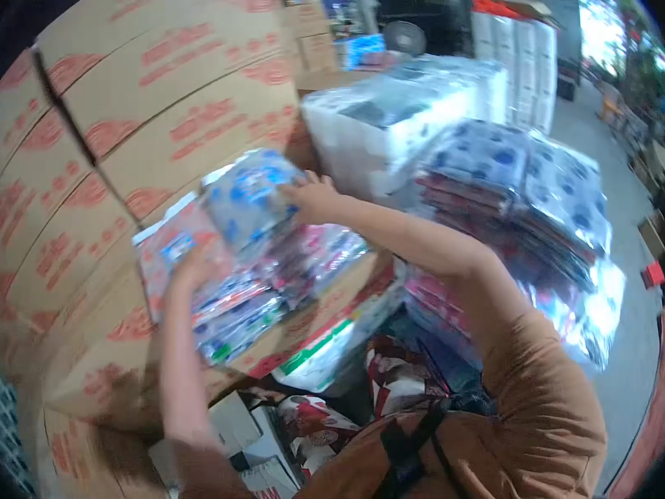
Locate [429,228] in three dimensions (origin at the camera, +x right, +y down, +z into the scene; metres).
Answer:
(0.122, -0.027, 0.306)

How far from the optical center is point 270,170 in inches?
21.39

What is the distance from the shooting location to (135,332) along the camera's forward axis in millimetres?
398

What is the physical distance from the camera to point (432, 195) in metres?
0.487

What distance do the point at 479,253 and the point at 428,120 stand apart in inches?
16.13

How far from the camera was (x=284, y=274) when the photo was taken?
19.91 inches

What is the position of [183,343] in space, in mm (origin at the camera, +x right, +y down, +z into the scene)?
(-203, 128, 288)

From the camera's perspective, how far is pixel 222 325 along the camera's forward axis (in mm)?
454

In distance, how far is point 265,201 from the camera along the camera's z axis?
0.486 metres

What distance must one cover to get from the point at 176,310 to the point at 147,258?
0.896 feet

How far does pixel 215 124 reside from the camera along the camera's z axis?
56.9 cm

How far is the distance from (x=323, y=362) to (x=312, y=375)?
0.059 metres

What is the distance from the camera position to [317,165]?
0.822m

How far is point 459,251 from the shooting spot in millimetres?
281

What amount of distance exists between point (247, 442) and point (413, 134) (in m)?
0.911

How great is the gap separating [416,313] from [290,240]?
42.0 cm

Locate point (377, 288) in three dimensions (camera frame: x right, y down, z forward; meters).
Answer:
(0.118, 0.102, 0.661)

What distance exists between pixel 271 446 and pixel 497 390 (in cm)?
59.8
